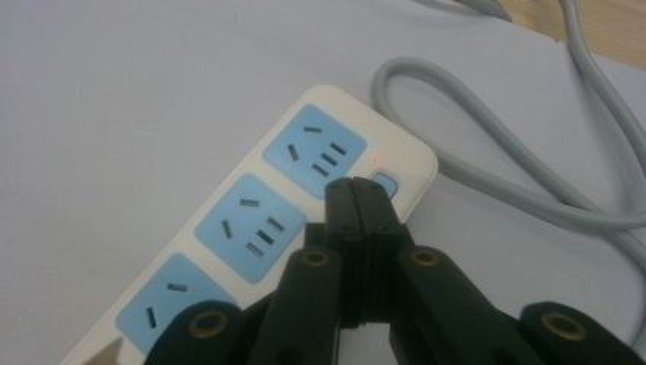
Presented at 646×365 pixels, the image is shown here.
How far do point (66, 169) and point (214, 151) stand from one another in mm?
77

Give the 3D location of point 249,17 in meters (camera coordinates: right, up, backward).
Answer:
(-0.044, 0.102, -0.202)

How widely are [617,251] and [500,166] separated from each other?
6.6cm

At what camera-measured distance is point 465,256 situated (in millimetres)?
158

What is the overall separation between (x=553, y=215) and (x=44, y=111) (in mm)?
271

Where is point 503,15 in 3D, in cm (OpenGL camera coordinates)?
(11.2, 10.3, -20.2)

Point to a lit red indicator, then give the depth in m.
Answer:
(377, 160), 0.141 m

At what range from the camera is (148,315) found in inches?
4.81

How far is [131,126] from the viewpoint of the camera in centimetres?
17.9

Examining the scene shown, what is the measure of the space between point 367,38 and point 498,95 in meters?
0.082

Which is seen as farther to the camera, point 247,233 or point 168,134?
point 168,134

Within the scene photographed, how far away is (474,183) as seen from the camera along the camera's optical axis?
0.541ft

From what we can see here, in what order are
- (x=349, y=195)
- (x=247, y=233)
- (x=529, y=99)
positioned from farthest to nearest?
1. (x=529, y=99)
2. (x=247, y=233)
3. (x=349, y=195)

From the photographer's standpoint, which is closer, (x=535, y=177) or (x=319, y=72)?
(x=535, y=177)

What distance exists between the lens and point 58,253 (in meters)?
0.158

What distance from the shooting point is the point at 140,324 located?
121mm

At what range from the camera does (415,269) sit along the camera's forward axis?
0.068 m

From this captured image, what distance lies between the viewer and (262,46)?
0.640 ft
